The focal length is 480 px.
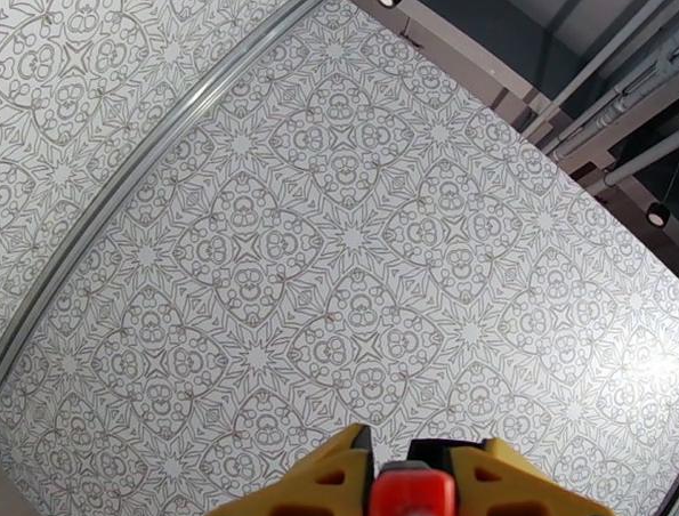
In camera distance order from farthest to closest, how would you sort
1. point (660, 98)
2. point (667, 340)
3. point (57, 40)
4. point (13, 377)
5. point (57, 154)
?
point (660, 98) → point (667, 340) → point (13, 377) → point (57, 154) → point (57, 40)

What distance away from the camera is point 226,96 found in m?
0.70

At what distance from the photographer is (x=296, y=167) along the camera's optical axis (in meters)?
0.68

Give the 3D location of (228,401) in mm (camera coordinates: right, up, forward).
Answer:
(-153, -192, 617)

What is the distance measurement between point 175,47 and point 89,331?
409 mm

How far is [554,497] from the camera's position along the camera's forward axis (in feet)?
0.21

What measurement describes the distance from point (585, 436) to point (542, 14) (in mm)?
3050

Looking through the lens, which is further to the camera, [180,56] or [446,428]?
[446,428]

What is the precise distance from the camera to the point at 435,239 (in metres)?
0.68

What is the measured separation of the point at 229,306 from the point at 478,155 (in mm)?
430

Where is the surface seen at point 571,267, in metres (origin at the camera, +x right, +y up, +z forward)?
(0.354, -0.017, 0.680)

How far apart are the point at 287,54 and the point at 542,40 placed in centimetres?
286.9

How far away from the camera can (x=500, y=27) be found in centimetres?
287.2

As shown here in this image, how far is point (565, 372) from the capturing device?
0.65 meters

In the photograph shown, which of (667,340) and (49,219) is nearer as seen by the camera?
(49,219)

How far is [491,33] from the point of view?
2.86 metres

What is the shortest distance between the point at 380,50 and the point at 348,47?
5.3 cm

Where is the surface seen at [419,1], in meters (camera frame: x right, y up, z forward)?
(0.496, 1.722, 2.875)

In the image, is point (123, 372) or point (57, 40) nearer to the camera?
point (57, 40)

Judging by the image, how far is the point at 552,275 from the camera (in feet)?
2.22

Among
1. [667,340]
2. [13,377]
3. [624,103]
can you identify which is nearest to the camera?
[13,377]

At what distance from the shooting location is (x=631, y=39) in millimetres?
2059

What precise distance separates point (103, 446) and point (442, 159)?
26.31 inches
